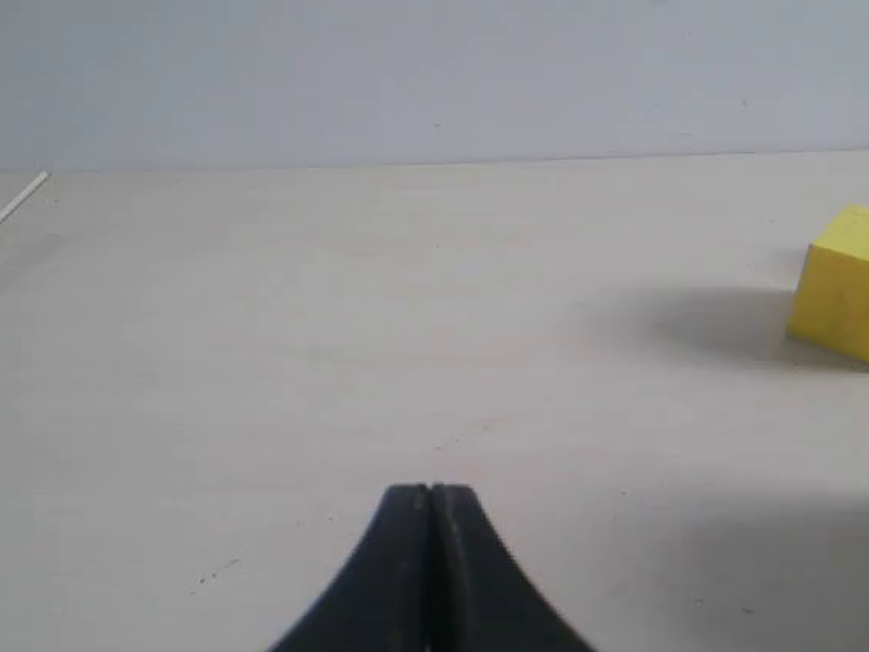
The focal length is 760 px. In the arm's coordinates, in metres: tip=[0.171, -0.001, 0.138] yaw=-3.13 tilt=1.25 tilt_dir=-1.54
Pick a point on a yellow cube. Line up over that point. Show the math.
Yellow cube: at (860, 298)
Where the gripper would land: below the image
Error right in the image ≈ 0.215 m
Error up in the image ≈ 0.251 m
Image right, in the arm's axes = (cos(yaw), sin(yaw)) = (cos(-3.13), sin(-3.13)) = (-1.000, -0.012)
Image up, in the arm's axes = (-sin(yaw), cos(yaw)) = (0.012, -1.000)
Move = error right × image right + error up × image up = 0.215 × (-1.000, -0.012) + 0.251 × (0.012, -1.000) = (-0.212, -0.254) m
Goal = tip + move = (0.171, -0.001) + (-0.212, -0.254) = (-0.041, -0.255) m
Length of the move = √((-0.212)² + (-0.254)²) = 0.331 m
Lined up already (within 0.02 m)? 0.331 ≥ 0.02, so no
